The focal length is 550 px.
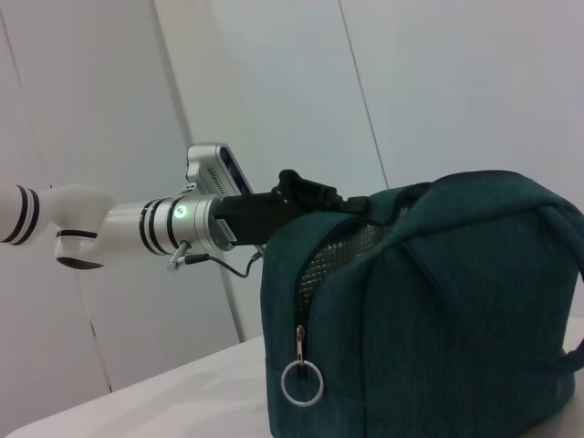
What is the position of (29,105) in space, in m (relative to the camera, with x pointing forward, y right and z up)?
(1.408, -0.678, 0.294)

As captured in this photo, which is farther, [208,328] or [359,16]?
[208,328]

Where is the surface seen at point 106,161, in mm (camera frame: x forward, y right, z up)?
(1461, -505, 160)

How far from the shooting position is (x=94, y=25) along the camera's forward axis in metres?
1.46

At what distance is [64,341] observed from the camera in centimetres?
142.9

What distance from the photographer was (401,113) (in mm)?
760

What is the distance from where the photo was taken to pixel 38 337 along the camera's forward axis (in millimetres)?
1410

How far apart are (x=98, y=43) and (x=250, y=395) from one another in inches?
45.01

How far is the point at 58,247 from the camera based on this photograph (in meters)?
0.65

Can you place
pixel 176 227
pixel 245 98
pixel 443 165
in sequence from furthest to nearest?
1. pixel 245 98
2. pixel 443 165
3. pixel 176 227

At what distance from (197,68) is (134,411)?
839 millimetres

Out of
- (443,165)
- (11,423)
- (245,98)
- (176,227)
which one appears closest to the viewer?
(176,227)

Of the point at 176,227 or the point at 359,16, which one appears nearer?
the point at 176,227

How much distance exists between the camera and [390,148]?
2.613ft

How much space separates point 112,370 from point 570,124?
1281 millimetres

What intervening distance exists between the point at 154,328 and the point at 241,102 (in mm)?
699

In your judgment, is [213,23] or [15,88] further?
[15,88]

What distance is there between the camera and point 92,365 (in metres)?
1.45

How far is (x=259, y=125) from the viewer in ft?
3.61

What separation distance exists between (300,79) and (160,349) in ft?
2.96

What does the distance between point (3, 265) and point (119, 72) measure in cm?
57.5

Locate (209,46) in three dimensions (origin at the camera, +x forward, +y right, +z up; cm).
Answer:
(119.9, -19.2, 38.0)

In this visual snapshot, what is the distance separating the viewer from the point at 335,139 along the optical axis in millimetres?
899
